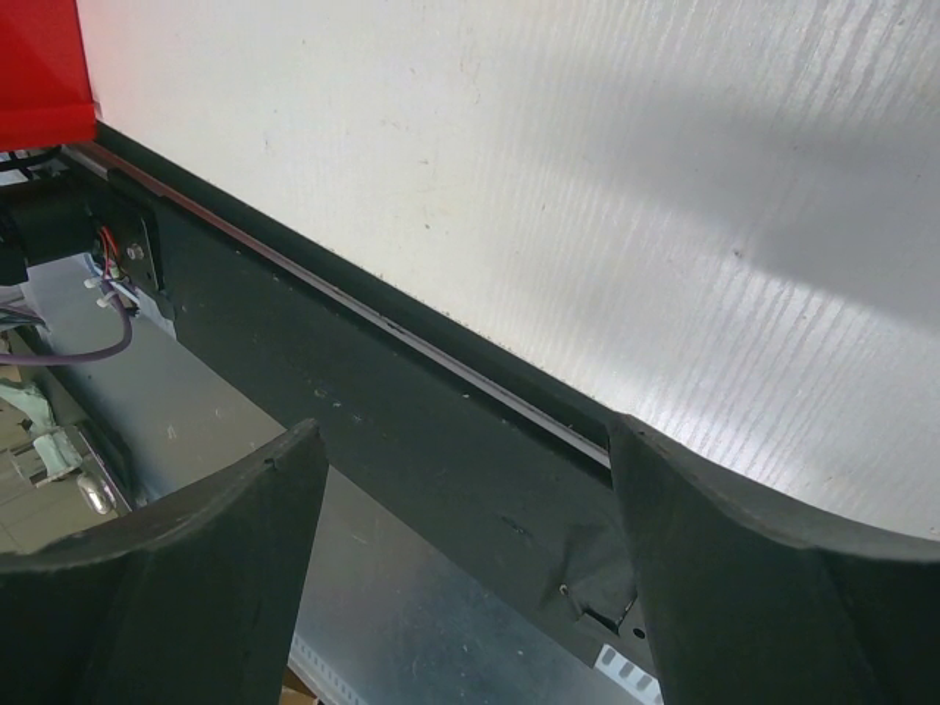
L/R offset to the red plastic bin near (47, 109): 28.8 centimeters to the left
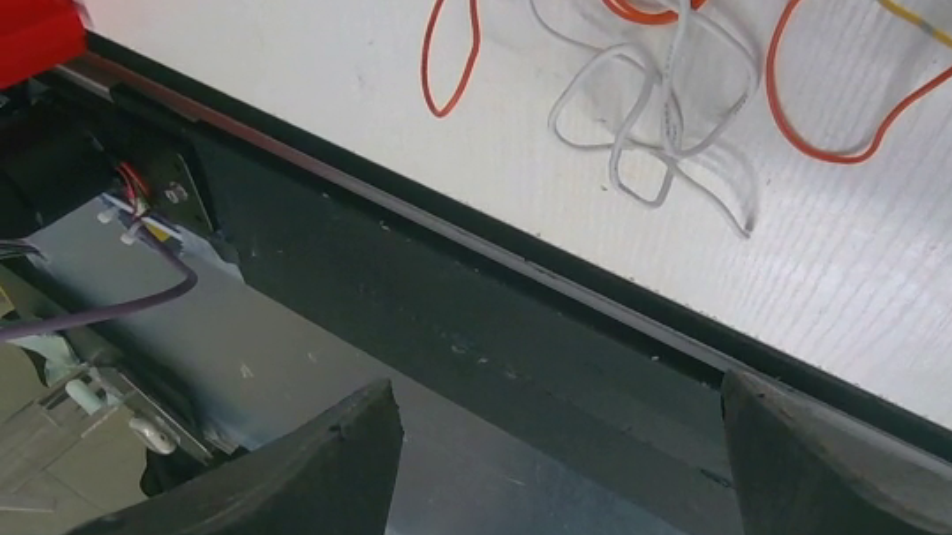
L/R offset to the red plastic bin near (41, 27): 26.6 centimeters to the left
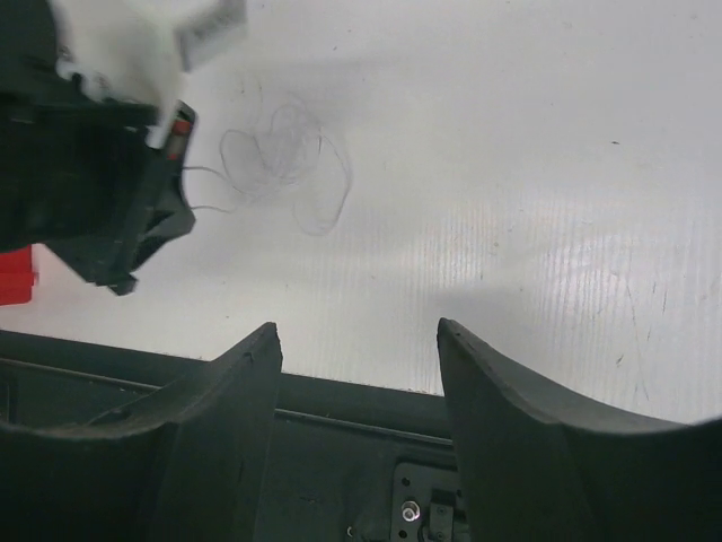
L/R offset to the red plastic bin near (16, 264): 34.0 centimeters to the left
